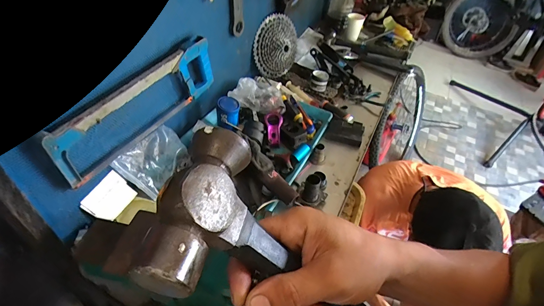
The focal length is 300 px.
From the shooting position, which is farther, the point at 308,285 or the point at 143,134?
the point at 143,134

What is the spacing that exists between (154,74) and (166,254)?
1.544ft

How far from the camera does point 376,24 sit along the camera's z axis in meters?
1.337

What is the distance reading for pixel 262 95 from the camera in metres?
0.824

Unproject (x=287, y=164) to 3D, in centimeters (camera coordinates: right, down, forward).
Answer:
(3.7, 2.8, 72.0)

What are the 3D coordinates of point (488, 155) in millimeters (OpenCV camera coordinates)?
(1481, 16, 2067)

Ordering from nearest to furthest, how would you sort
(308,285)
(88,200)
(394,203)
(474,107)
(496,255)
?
(308,285) → (496,255) → (88,200) → (394,203) → (474,107)

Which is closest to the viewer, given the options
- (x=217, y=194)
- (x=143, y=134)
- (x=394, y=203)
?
(x=217, y=194)

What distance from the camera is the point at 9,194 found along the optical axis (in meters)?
0.399

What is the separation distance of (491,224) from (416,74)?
1.245 m

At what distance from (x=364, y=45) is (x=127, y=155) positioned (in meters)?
0.977

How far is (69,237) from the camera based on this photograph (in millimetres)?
534

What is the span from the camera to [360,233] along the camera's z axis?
23.8cm

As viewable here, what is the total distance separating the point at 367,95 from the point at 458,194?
0.447m

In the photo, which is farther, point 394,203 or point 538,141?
point 538,141

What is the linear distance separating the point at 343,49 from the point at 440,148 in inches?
50.82

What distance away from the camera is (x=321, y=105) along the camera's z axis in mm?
894

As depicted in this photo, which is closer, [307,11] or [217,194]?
[217,194]

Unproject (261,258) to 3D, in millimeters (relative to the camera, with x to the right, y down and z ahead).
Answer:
(-7, 71, 204)

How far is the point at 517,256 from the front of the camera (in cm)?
32.3

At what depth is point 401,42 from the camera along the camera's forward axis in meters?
1.254

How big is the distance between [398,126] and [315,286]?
1.667 meters

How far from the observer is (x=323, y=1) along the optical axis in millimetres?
1275
